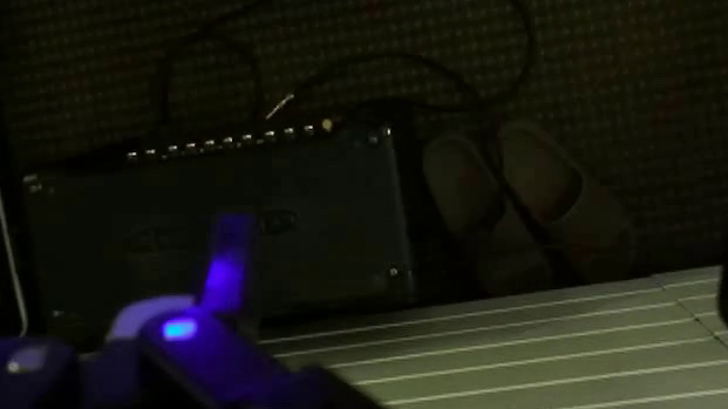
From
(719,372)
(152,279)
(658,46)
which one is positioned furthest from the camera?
(658,46)

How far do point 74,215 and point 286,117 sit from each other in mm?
454

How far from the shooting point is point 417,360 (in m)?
1.065

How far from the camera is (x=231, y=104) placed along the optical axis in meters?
1.440

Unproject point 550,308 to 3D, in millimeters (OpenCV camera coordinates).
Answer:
(253, 142, 1194)

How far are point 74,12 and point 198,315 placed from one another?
1.446m

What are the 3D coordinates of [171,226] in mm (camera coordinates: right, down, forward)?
(-236, 27, 1049)

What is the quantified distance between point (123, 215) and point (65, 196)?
0.079 m

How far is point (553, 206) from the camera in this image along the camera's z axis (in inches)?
53.20

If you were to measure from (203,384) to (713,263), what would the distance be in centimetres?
141.3

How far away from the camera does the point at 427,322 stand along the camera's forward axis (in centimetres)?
122.6

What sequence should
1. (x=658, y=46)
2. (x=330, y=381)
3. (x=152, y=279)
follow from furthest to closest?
(x=658, y=46), (x=152, y=279), (x=330, y=381)

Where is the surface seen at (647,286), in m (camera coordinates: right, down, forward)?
(0.399, 0.115, 1.238)

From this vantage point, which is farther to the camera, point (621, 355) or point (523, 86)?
point (523, 86)

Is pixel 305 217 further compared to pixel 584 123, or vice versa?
pixel 584 123

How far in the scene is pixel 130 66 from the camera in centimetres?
144.6

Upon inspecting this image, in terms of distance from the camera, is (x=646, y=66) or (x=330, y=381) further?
(x=646, y=66)

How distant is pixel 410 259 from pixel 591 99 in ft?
1.742

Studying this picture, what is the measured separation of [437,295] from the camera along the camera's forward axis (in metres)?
1.377

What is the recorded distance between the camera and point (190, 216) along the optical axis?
1.045 metres

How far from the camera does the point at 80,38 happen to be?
1.446 m

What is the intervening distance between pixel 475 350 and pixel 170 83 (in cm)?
71.0

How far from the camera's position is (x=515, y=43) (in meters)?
1.388
